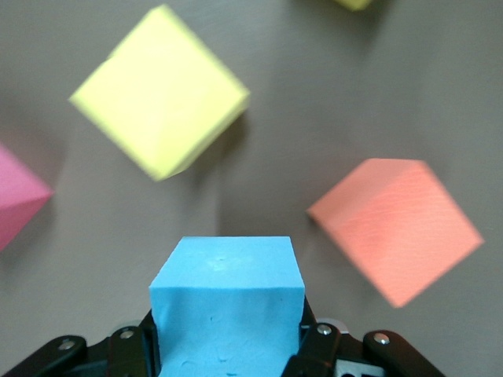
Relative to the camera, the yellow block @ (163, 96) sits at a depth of 153mm.
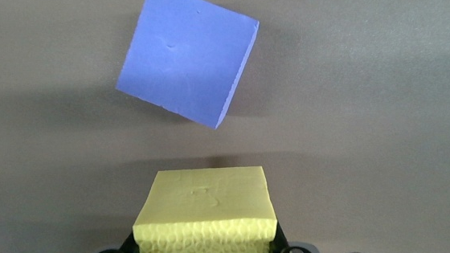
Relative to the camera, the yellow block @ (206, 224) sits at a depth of 124mm.
